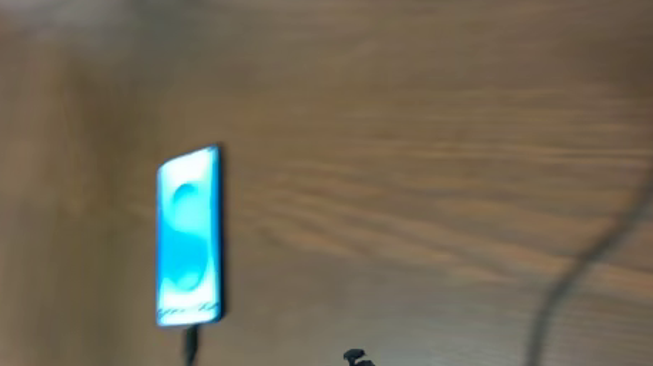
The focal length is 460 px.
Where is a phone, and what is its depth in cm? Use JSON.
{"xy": [190, 304], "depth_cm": 40.0}
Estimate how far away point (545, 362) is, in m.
0.27
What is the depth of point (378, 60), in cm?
35.5
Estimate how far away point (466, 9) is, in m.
0.33
